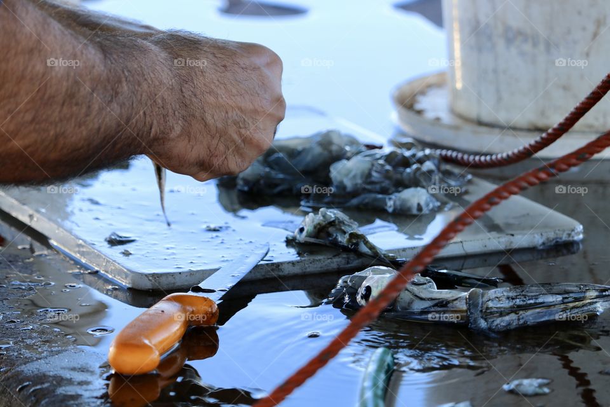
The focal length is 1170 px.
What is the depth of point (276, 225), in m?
0.961
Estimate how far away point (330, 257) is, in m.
0.868
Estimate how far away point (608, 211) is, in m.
0.990
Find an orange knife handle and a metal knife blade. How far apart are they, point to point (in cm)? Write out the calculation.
Orange knife handle: pixel (159, 332), depth ≈ 71.5 cm
Metal knife blade: pixel (230, 274), depth ≈ 82.2 cm
Gap across the image ≈ 4.7 cm
Depth gap = 82.2 − 71.5 = 10.7 cm
Total distance = √(gap across the image² + depth gap²) = √(4.7² + 10.7²) = 11.7 cm
